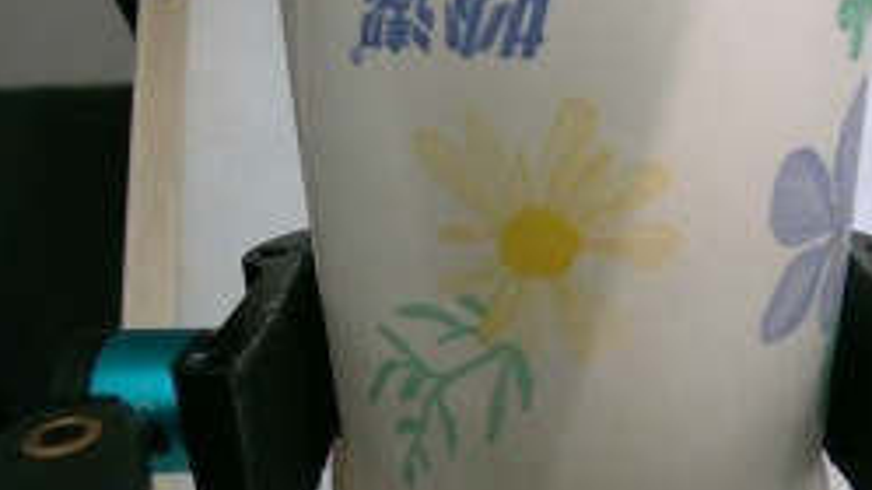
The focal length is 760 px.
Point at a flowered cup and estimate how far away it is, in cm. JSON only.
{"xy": [576, 68], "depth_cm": 6.6}
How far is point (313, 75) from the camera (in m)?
0.075
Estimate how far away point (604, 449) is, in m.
0.078
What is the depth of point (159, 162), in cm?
19.5
